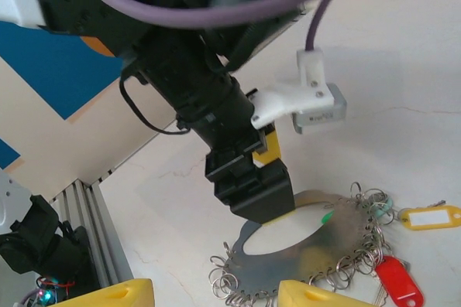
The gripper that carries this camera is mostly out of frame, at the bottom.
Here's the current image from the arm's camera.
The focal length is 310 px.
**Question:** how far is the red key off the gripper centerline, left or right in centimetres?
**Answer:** 15.4 right

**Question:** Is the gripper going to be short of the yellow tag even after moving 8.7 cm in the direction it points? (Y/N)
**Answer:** Y

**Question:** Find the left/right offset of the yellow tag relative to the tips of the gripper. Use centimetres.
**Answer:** 19.9 right

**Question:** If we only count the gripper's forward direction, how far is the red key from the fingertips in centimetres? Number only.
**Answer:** 12.1

